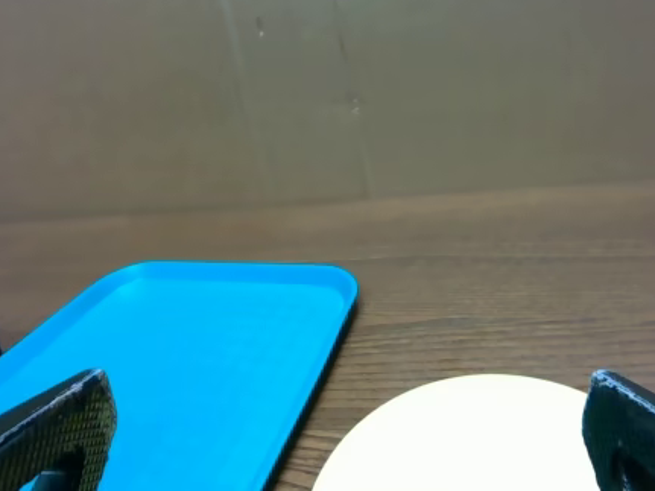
Q: How far apart are the jaw tips and the tray at (210, 336)? Answer in cm. Leave out the unit.
A: 36.0
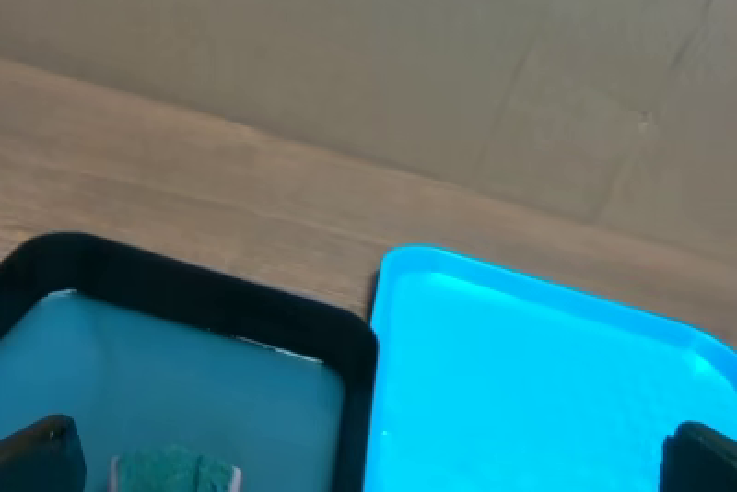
Q: How far apart are the jaw tips and the sponge at (174, 485)? Answer in cm. Leave out the unit.
A: 16.5
